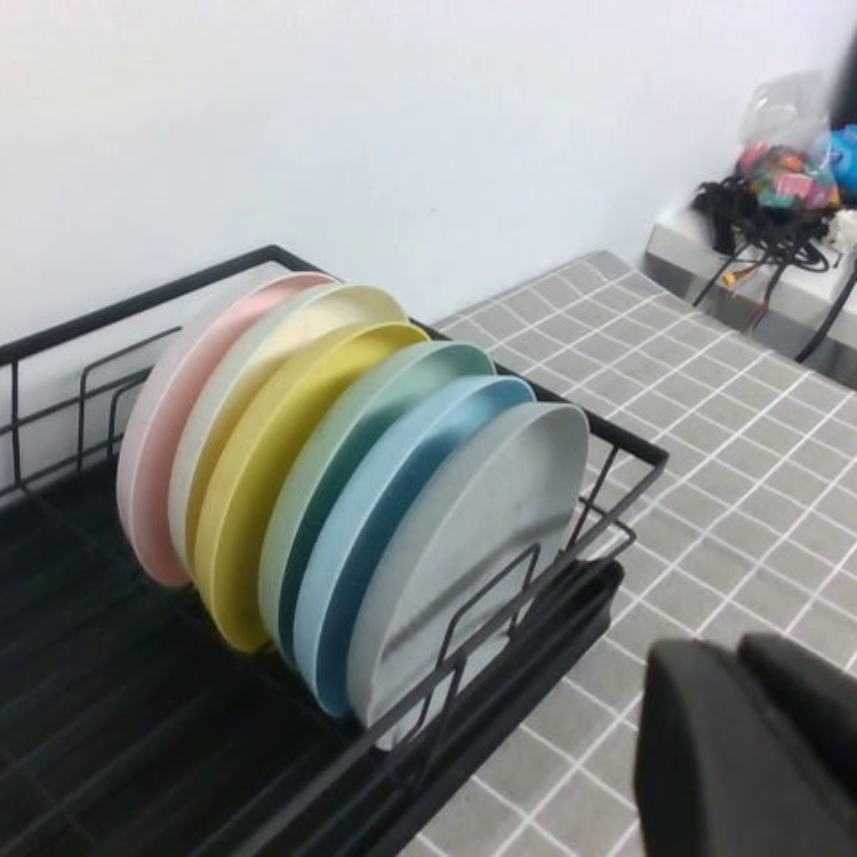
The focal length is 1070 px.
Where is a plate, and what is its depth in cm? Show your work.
Position in the image: (425, 436)
Edges: (301, 671), (478, 377)
Span in pixels = sqrt((478 - 301)^2 + (671 - 377)^2) = 343 px
Real span: about 15.1 cm
Depth = focal length * real span / span in pixels = 1070 * 15.1 / 343 = 47.1 cm
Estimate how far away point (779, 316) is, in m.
1.110
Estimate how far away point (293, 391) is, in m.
0.471
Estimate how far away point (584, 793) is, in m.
0.533
